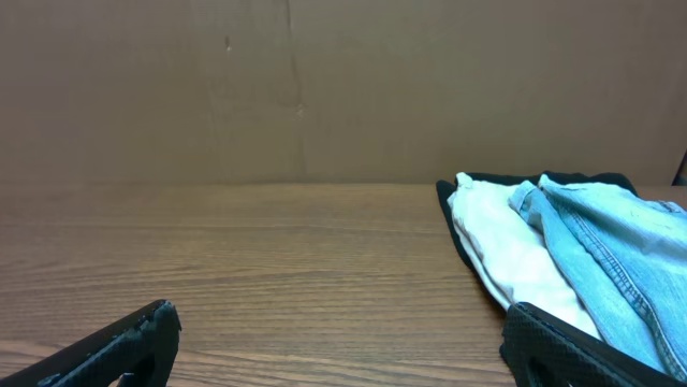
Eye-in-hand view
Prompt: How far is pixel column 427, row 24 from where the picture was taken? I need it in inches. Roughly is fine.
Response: The camera is 20 inches from pixel column 427, row 24.

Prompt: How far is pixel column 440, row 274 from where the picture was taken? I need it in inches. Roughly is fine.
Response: The camera is 16 inches from pixel column 440, row 274.

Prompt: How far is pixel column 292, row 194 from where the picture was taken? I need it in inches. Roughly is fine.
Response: The camera is 24 inches from pixel column 292, row 194.

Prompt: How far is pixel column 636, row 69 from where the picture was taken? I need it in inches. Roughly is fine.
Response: The camera is 21 inches from pixel column 636, row 69.

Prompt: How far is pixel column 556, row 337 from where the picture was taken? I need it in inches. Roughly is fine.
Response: The camera is 3 inches from pixel column 556, row 337.

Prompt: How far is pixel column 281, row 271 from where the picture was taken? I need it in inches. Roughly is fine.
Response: The camera is 16 inches from pixel column 281, row 271.

